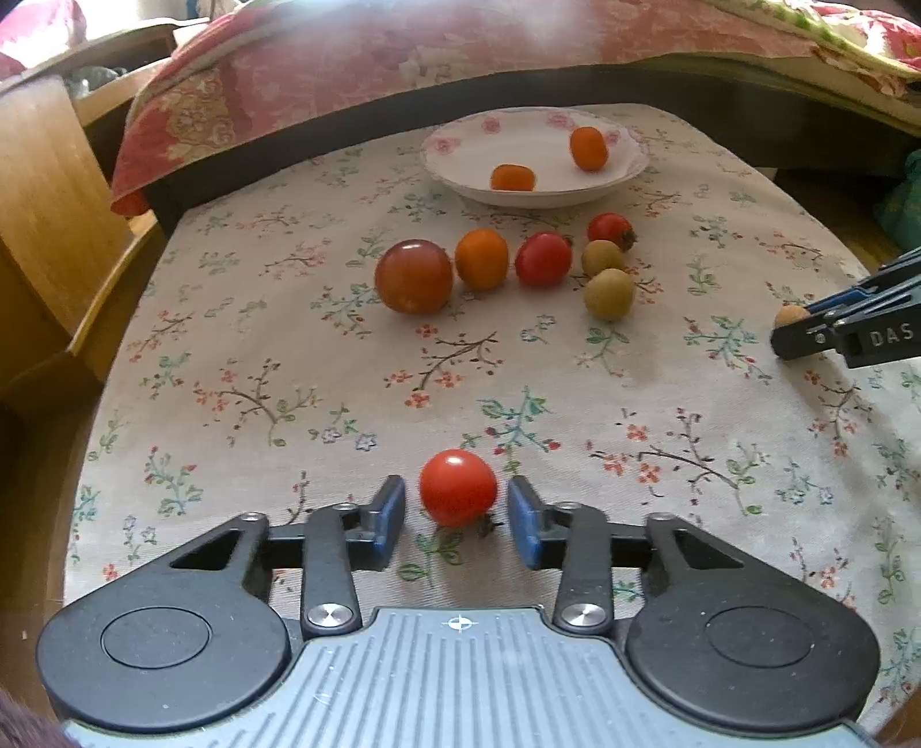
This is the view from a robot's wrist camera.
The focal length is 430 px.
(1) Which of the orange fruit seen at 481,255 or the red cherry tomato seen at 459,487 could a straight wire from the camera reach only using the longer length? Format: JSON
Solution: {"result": "the orange fruit"}
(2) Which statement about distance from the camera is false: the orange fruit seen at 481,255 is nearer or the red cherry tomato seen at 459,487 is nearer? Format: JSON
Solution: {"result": "the orange fruit is nearer"}
